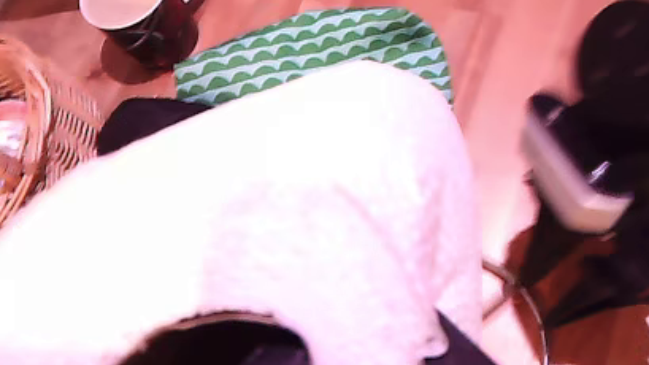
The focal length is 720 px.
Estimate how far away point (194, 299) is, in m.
0.097
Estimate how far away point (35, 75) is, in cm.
53.7
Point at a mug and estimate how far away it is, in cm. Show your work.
Pixel: (130, 0)
Opposite edges: (79, 3), (188, 9)
Span in pixels = √((188 − 79)² + (9 − 3)²) = 109 px
Real span ≈ 9.2 cm
Distance from the camera = focal length × real span / span in pixels = 720 × 9.2 / 109 = 60.8 cm
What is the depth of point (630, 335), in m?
0.484
